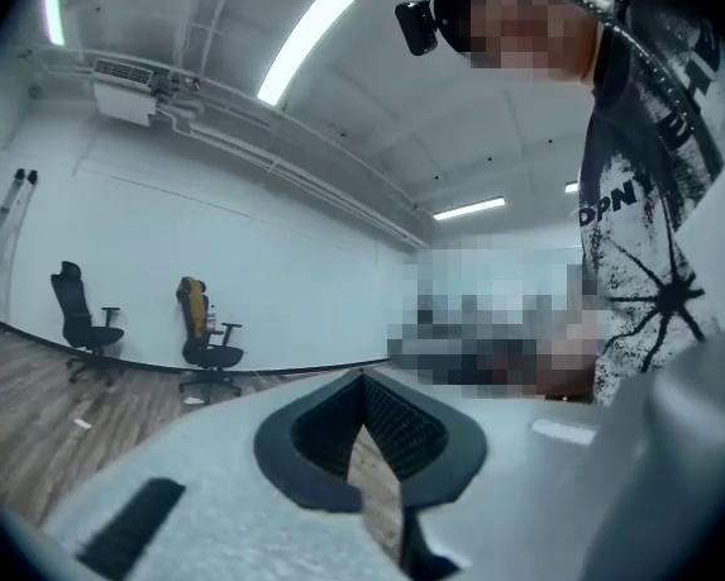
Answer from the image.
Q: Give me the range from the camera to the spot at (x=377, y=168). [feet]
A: Its depth is about 11.1ft.
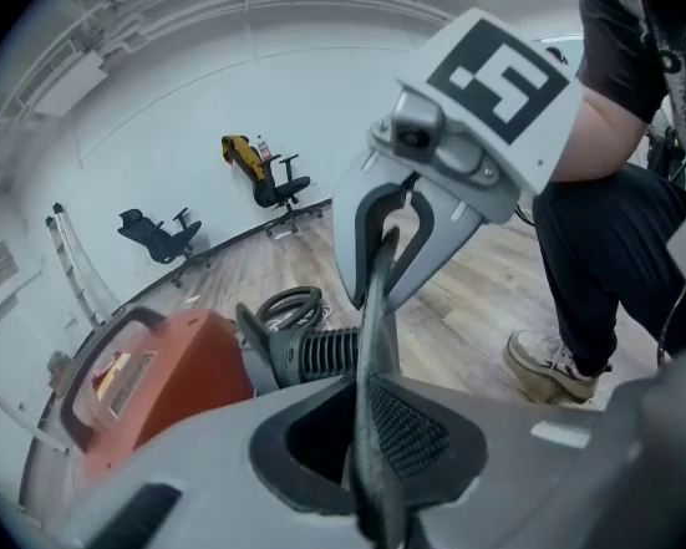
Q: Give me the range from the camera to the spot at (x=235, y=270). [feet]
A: Its depth is about 5.3ft.
